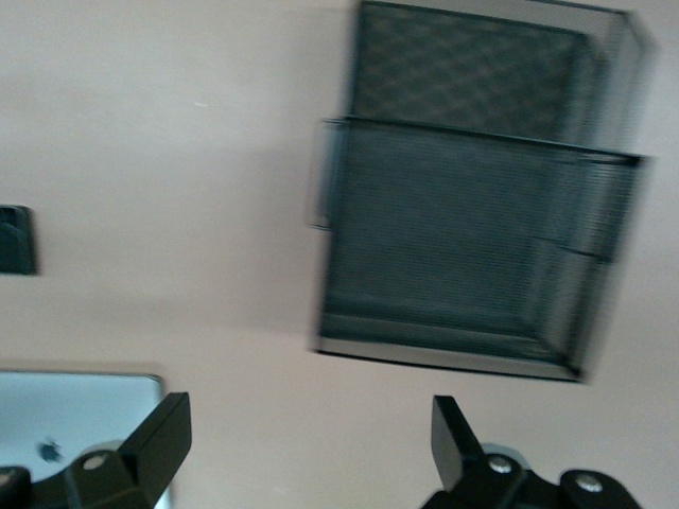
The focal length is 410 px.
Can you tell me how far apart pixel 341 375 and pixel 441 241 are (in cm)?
21.2

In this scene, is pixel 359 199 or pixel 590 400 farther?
pixel 590 400

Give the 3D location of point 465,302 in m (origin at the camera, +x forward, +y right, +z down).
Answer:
(0.497, 0.149, 0.057)

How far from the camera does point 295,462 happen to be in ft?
1.812

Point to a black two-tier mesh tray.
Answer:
(466, 244)

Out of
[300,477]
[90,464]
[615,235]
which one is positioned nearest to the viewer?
[90,464]

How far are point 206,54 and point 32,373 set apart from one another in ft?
1.497

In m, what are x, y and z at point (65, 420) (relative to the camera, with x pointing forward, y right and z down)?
(0.537, -0.366, 0.217)

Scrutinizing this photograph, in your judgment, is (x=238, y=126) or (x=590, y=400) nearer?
(x=238, y=126)

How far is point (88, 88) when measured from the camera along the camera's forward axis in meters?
0.453

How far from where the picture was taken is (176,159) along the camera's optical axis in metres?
0.469

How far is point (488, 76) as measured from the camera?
1.466 ft

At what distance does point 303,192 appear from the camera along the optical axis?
1.558ft

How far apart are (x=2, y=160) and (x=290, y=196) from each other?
33.7 cm

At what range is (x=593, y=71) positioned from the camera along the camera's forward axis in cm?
42.0

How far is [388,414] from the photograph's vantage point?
0.535 m

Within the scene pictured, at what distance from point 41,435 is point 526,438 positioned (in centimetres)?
64.5

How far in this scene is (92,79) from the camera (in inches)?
17.76

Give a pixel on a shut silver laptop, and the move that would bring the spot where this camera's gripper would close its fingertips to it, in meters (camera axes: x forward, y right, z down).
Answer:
(63, 423), offset (0.374, -0.358, 0.162)
